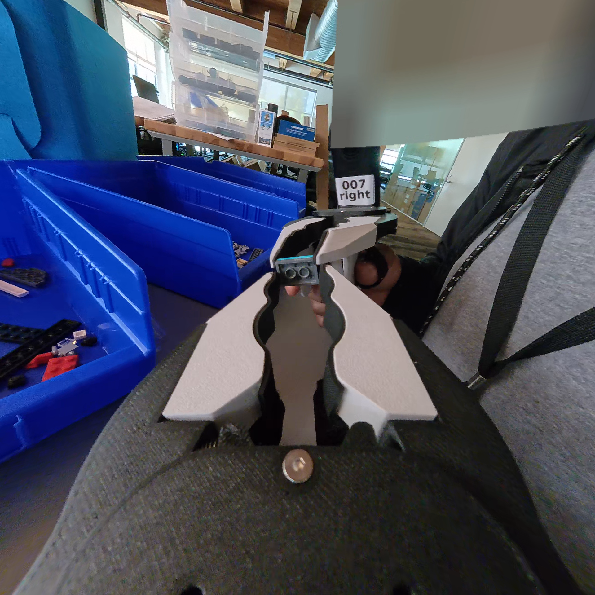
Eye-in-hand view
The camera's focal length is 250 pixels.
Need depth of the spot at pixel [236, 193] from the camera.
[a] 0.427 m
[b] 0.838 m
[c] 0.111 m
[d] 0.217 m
[a]

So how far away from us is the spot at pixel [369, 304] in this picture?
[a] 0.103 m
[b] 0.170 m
[a]

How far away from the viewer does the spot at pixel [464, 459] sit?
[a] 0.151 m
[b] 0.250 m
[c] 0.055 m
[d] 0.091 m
[c]

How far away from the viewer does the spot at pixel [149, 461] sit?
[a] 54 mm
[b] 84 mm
[a]

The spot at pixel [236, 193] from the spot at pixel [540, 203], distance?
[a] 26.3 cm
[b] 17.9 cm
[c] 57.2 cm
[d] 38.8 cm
[d]

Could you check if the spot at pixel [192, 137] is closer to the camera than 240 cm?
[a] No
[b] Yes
[b]

